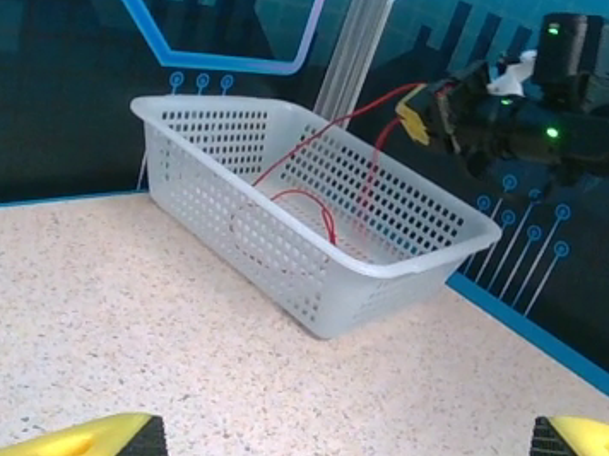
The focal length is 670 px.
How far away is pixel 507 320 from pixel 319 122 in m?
0.33

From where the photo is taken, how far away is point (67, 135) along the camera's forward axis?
26.62 inches

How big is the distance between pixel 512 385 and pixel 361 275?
0.22 meters

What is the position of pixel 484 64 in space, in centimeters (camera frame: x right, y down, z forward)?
(16.9, -15.4, 61.1)

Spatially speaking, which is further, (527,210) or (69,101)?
(527,210)

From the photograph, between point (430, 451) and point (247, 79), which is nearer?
point (430, 451)

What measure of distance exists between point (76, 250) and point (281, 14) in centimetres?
37.7

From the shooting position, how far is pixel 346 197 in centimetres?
81.0

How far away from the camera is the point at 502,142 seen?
0.57 metres

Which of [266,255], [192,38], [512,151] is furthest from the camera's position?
[192,38]

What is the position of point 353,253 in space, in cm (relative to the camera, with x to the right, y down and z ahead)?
(5.6, 2.9, 76.6)

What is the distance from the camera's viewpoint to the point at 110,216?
26.79 inches

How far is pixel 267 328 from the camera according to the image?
0.59 metres

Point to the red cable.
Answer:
[354,113]

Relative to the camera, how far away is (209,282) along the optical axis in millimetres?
631

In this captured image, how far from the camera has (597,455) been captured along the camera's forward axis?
0.08 meters

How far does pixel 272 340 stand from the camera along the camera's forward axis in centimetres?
58.0

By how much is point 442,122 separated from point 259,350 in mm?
262
